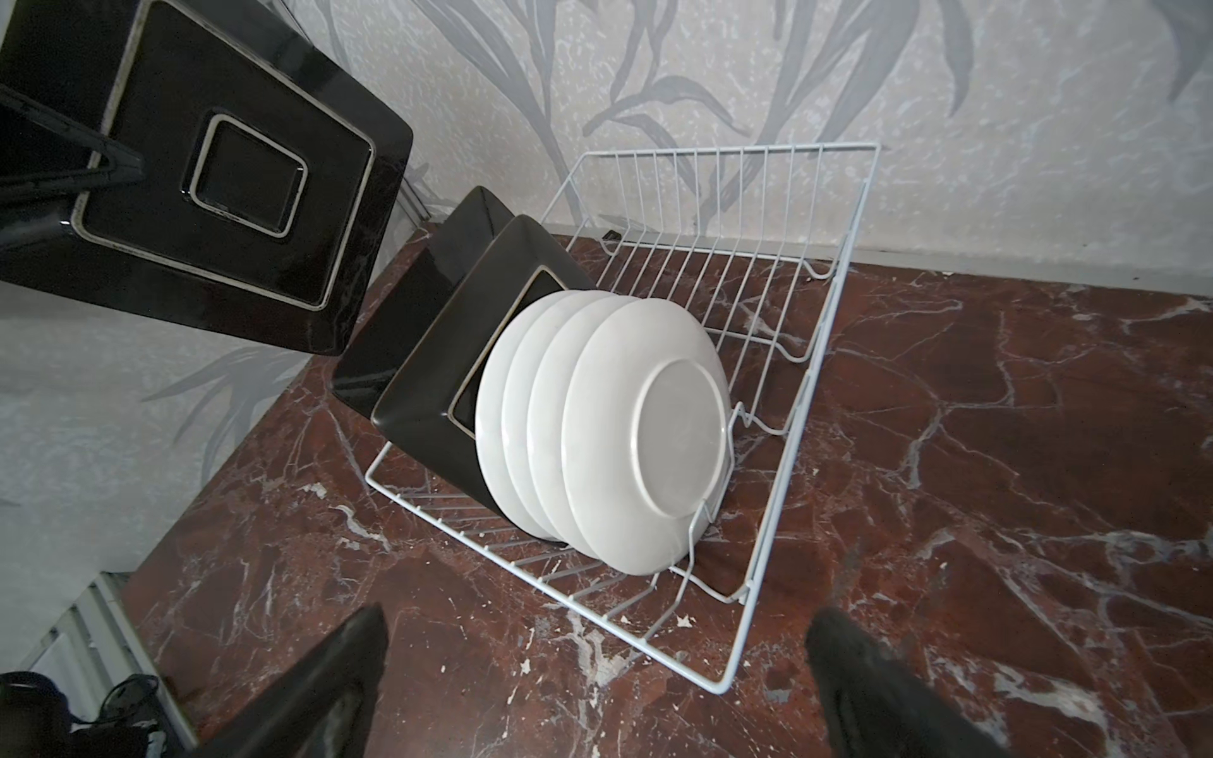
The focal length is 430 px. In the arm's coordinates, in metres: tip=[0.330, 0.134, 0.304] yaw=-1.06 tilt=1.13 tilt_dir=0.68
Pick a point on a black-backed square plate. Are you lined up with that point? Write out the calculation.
Black-backed square plate: pixel (423, 414)
Where the gripper would land if it went straight down: (698, 679)
Gap right in the picture ≈ -0.153 m
Gap up in the picture ≈ 0.141 m
Picture right, in the arm's axes = (cos(yaw), sin(yaw)) = (cos(-1.06), sin(-1.06)) = (0.489, -0.872)
Picture up, in the arm's axes = (-sin(yaw), cos(yaw)) = (0.872, 0.489)
Move = gap right * picture right + gap up * picture up = -0.153 * (0.489, -0.872) + 0.141 * (0.872, 0.489) = (0.048, 0.202) m
New position = tip + move = (0.330, 0.134) + (0.048, 0.202) = (0.378, 0.336) m
Length of the move = sqrt(0.048^2 + 0.202^2) = 0.208 m
Lined up (within 0.02 m)? 0.208 >= 0.02, so no
